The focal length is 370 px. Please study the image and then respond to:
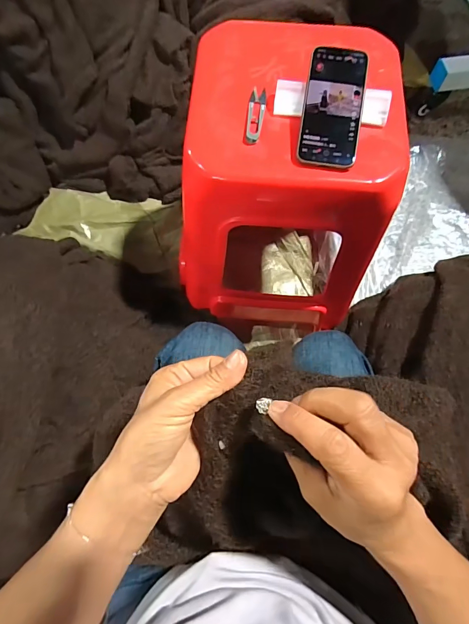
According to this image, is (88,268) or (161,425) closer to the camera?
(161,425)

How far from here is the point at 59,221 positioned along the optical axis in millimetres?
1016

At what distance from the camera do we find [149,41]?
89.3 centimetres

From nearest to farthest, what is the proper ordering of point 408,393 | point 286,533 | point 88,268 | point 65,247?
point 286,533 < point 408,393 < point 88,268 < point 65,247

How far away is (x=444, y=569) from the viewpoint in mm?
257

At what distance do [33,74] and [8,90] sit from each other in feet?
0.275

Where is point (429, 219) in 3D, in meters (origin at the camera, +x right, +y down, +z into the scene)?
(0.561, -0.266, 1.049)

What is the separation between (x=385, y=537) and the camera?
0.784 feet

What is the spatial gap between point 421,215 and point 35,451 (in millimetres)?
1095

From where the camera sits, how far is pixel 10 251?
664mm

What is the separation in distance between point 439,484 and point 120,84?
1021 millimetres

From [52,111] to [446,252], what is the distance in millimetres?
1118

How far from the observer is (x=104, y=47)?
0.872 meters

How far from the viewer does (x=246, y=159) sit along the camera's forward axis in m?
0.488

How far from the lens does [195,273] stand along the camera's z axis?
72.9 cm

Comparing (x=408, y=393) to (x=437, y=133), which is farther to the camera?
(x=437, y=133)

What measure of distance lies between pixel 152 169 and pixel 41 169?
0.304 meters

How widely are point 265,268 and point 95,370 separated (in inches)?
19.77

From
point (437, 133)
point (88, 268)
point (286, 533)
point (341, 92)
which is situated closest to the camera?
point (286, 533)

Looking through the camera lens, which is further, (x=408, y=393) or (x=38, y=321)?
(x=38, y=321)

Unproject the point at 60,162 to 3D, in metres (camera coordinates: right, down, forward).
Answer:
(-0.471, -0.404, 0.988)

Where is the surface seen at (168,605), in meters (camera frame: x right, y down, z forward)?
(-0.061, 0.274, 0.340)

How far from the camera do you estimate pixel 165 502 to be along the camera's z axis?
261 mm
